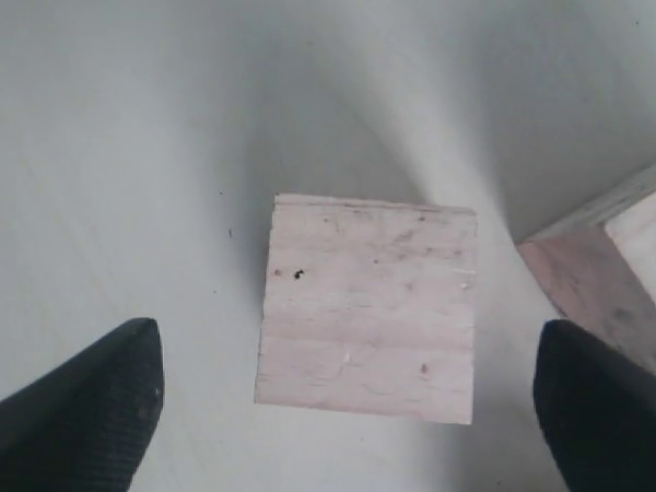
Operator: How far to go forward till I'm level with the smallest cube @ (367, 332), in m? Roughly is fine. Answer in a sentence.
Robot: The smallest cube @ (367, 332) lies ahead of the gripper tips, along the gripper axis, by 0.03 m.
